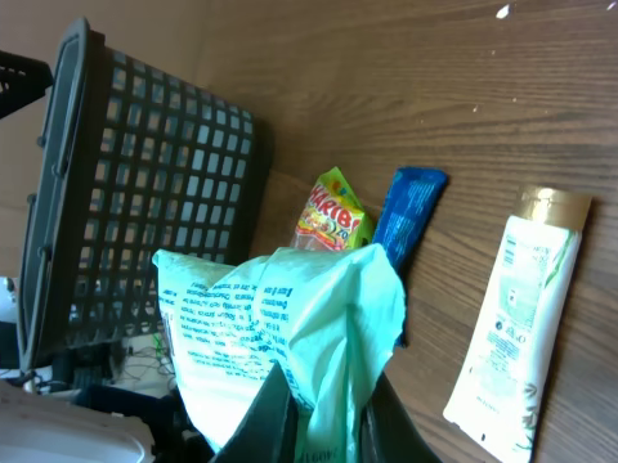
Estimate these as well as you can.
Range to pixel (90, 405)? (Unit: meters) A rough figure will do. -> 0.47 m
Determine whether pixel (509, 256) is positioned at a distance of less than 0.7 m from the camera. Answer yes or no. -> yes
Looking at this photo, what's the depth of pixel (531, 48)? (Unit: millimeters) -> 345 mm
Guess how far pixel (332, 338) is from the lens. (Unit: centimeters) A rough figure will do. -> 8 cm
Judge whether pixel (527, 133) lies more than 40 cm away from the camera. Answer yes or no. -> no
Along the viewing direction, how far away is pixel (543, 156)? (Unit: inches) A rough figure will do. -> 13 in
